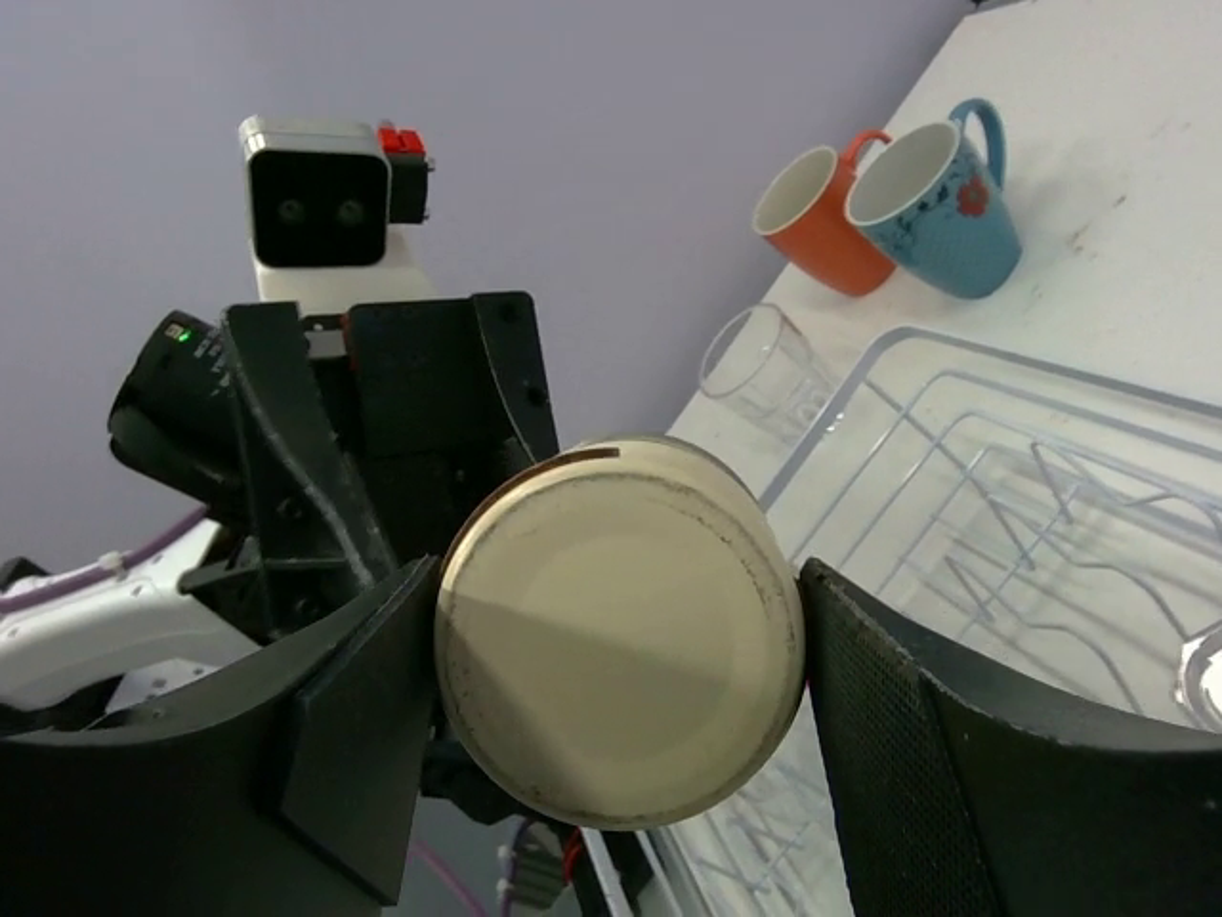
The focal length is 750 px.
grip width for the light blue mug at x=927, y=201: 4.5 inches.
shallower of the light blue mug at x=927, y=201 and the orange mug at x=799, y=211: The light blue mug.
3D distance between the orange mug at x=799, y=211 and the cup at x=760, y=381: 7.0 inches.
